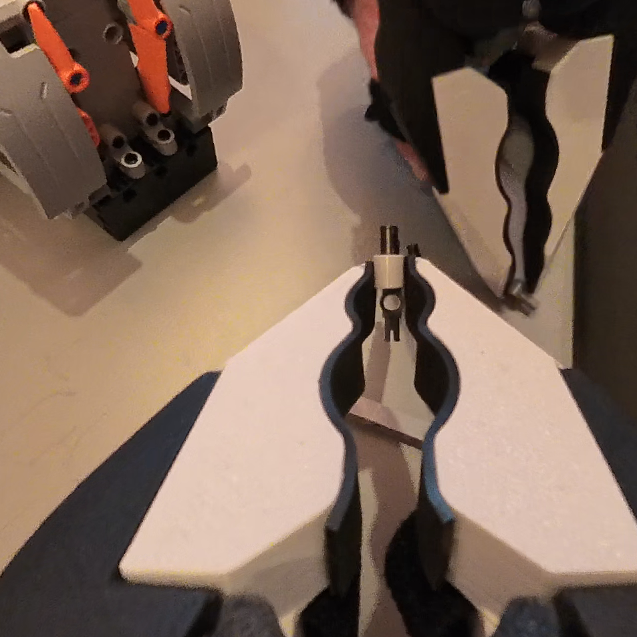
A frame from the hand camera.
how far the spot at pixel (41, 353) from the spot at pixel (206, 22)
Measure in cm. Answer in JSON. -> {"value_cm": 13.2}
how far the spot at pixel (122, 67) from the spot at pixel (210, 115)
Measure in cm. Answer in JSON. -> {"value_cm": 3.5}
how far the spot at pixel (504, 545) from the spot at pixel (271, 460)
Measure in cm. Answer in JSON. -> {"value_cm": 3.4}
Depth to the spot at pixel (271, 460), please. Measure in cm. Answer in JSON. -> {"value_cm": 7.9}
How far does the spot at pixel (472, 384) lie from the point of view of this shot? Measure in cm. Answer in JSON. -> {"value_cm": 8.9}
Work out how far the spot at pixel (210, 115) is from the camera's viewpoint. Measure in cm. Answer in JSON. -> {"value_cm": 22.6}
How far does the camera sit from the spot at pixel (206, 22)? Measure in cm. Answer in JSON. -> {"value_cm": 19.1}
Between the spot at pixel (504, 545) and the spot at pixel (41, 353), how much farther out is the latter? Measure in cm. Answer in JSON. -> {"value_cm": 15.3}
